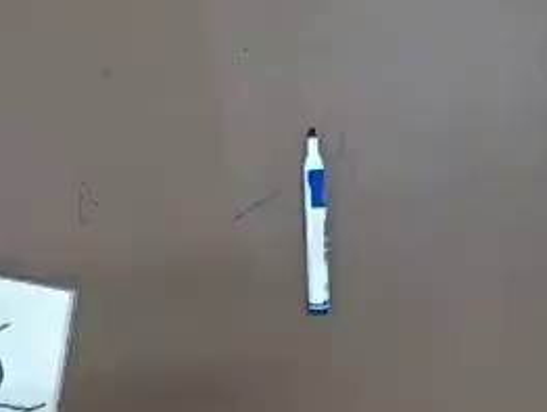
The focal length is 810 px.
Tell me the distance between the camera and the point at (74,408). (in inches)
24.7
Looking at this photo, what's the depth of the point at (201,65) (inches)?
23.8
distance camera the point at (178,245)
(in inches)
24.2
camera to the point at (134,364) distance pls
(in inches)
24.5
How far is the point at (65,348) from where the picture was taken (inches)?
24.5
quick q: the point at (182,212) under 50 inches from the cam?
Yes.
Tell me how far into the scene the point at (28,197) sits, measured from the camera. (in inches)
24.3
